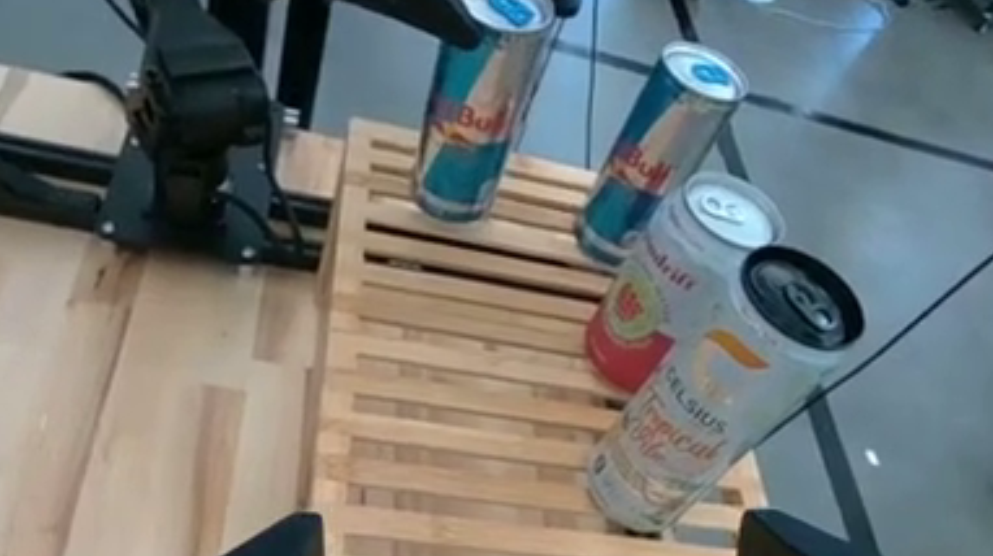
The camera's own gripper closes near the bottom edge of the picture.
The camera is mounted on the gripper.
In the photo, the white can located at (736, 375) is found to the right of the gripper.
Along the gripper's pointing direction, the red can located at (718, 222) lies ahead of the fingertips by 320 mm.
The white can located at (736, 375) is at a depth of 338 mm.
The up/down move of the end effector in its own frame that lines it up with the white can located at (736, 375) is 56 mm down.
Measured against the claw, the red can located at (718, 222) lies right.
